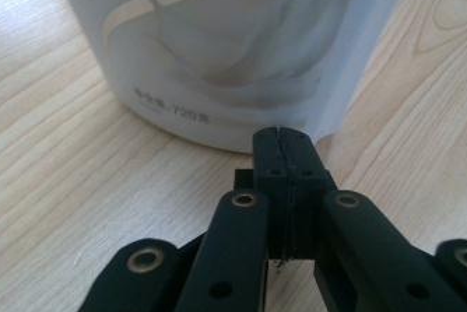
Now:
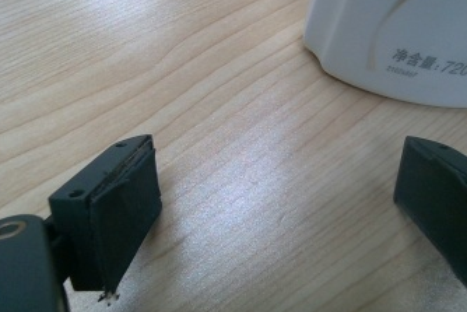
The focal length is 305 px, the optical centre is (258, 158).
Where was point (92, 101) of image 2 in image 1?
out of view
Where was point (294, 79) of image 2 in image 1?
[99, 118]
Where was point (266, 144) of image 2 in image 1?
[66, 189]
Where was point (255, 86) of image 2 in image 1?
[58, 131]
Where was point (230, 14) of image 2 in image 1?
[36, 60]
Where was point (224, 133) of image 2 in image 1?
[23, 185]
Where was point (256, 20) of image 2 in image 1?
[64, 63]
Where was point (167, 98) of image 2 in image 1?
out of view
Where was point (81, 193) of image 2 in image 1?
on the gripper
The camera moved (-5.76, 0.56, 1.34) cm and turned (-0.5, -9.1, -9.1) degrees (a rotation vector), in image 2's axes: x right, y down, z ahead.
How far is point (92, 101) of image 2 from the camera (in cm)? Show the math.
In image 1: out of view, so can't triangulate
Depth by eye: about 11.7 cm
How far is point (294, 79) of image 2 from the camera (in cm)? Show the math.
In image 1: (99, 118)
Lens distortion: small
Corrected for the turn = (99, 118) rotated by (0.5, 9.1, 9.1) degrees = (164, 98)
Parallax in x = 164 - 294 = -130 px
Pixels from centre = 164 - 258 = -94 px
Depth = (focal length * move right - pixels from centre * move ahead) / parallax = (305 * (-5.76) - (-94) * 1.34) / (-130) = (-1756.8 - (-125.96)) / (-130) = -1630.84 / (-130) = 12.5 cm
